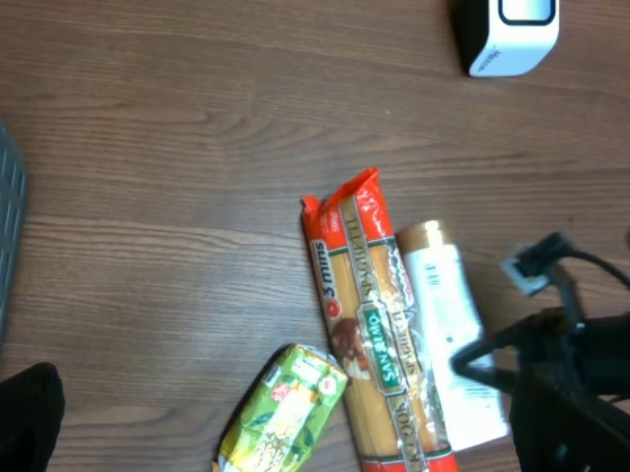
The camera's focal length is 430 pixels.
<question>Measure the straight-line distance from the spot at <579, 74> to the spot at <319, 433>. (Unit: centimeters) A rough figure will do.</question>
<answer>Around 54 cm.</answer>
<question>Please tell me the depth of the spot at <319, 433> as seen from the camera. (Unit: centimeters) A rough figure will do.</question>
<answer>Around 36 cm.</answer>
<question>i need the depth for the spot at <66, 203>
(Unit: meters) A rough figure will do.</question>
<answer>Around 0.37 m.</answer>
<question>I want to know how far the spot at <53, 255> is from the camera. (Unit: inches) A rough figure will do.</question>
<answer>Around 14 in.</answer>
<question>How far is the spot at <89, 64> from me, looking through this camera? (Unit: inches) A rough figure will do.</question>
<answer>Around 16 in.</answer>
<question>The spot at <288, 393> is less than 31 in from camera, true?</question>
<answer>Yes.</answer>
